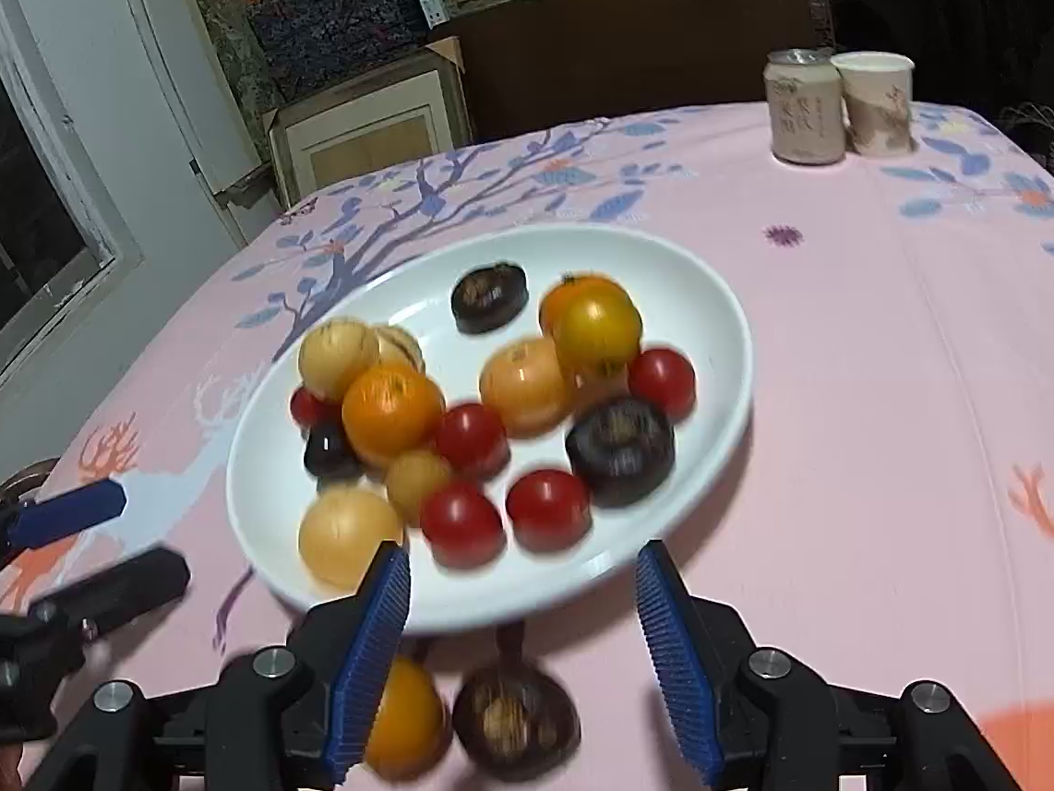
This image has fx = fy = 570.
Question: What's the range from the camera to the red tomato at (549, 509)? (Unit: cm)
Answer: ~19.5 centimetres

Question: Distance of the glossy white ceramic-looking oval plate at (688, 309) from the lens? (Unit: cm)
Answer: ~26.7 centimetres

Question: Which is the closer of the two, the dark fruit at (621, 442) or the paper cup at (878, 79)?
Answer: the dark fruit

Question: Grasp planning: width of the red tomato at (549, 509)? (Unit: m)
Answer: ~0.029 metres

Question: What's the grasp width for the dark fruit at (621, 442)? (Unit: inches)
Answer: ~1.5 inches

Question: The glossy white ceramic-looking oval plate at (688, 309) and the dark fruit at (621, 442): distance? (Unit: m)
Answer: ~0.096 metres

